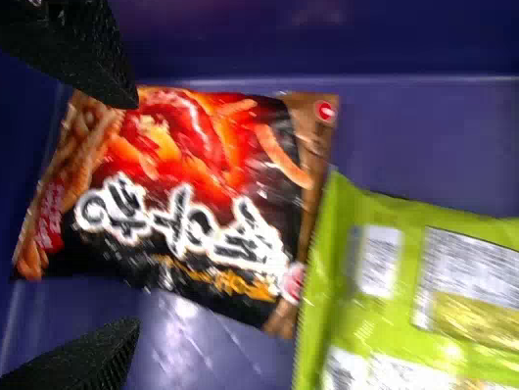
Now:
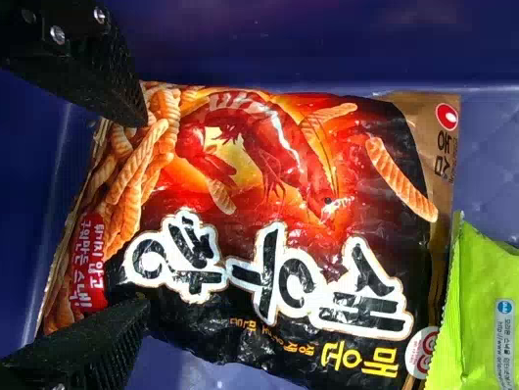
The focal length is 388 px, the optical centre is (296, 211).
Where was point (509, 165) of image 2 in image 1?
[390, 138]
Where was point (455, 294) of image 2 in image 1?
[327, 226]
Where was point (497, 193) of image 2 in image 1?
[380, 159]
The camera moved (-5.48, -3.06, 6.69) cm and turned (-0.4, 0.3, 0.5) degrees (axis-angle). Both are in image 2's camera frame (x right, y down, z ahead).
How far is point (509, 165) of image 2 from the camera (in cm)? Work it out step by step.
Same point in image 1: (390, 138)
Lens distortion: small
Without the rotation = (390, 138) rotated by (0.4, -0.3, -0.5) degrees = (387, 134)
Disparity in x = 387 - 509 = -122 px
Pixels from centre = 387 - 296 = 91 px
Depth = (focal length * move right - pixels from centre * move ahead) / disparity = (388 * (-5.48) - 91 * 6.69) / (-122) = (-2126.24 - 608.79) / (-122) = -2735.03 / (-122) = 22.4 cm
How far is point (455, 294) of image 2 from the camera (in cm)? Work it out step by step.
Same point in image 1: (327, 226)
Lens distortion: small
Without the rotation = (327, 226) rotated by (0.4, -0.3, -0.5) degrees = (325, 223)
Disparity in x = 325 - 455 = -130 px
Pixels from centre = 325 - 296 = 29 px
Depth = (focal length * move right - pixels from centre * move ahead) / disparity = (388 * (-5.48) - 29 * 6.69) / (-130) = (-2126.24 - 194.01) / (-130) = -2320.25 / (-130) = 17.8 cm
